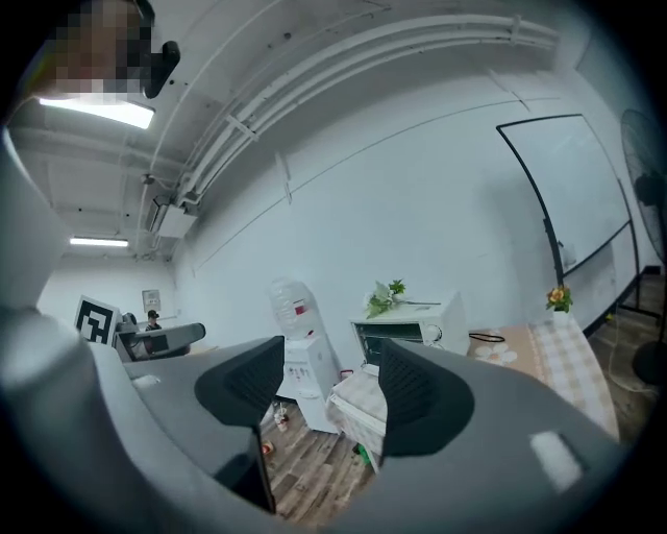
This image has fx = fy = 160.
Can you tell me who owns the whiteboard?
I can't tell that from the photo.
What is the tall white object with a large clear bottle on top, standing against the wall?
It is a water dispenser.
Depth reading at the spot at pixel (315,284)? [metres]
Around 1.29 m.
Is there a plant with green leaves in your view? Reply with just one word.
Yes
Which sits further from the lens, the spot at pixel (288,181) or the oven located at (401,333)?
The spot at pixel (288,181) is more distant.
